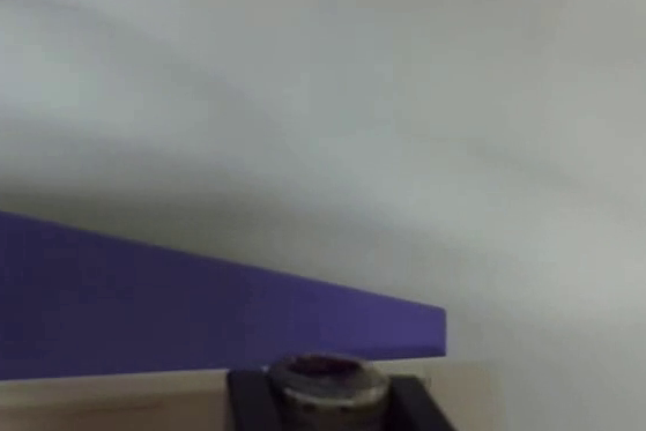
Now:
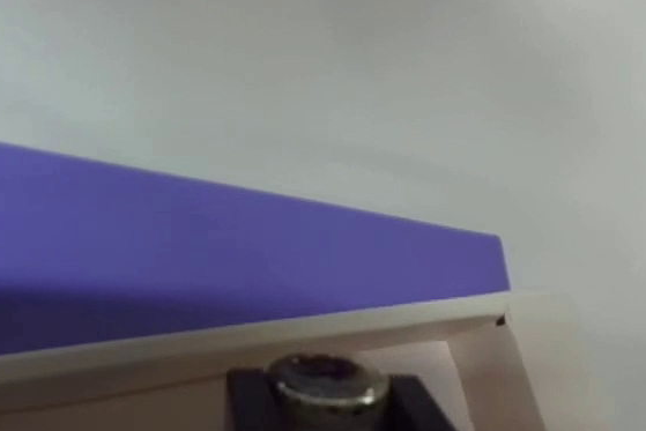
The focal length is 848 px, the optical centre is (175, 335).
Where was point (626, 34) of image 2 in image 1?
[627, 100]
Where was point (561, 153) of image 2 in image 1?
[529, 224]
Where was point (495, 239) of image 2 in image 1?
[441, 311]
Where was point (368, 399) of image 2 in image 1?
on the gripper
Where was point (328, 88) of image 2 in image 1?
[297, 150]
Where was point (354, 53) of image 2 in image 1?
[330, 114]
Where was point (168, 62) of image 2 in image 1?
[134, 120]
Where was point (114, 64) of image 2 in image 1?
[79, 119]
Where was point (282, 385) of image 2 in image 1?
on the gripper
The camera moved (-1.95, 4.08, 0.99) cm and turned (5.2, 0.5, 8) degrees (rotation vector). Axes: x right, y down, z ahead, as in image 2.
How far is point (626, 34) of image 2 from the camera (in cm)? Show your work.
Same point in image 1: (627, 100)
Lens distortion: small
With the camera's turn undone = (627, 100) rotated by (-5.2, -0.5, -8) degrees = (576, 124)
Shift in y = 124 - 34 = 90 px
Pixels from centre = 124 - 335 = -211 px
Depth = (focal length * move down - pixels from centre * move ahead) / shift = (848 * 4.08 - (-211) * 0.99) / 90 = (3459.84 - (-208.89)) / 90 = 3668.73 / 90 = 40.8 cm
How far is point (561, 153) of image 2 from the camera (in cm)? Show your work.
Same point in image 1: (529, 224)
Lens distortion: small
With the camera's turn undone = (529, 224) rotated by (-5.2, -0.5, -8) degrees = (504, 255)
Shift in y = 255 - 153 = 102 px
Pixels from centre = 255 - 335 = -80 px
Depth = (focal length * move down - pixels from centre * move ahead) / shift = (848 * 4.08 - (-80) * 0.99) / 102 = (3459.84 - (-79.2)) / 102 = 3539.04 / 102 = 34.7 cm
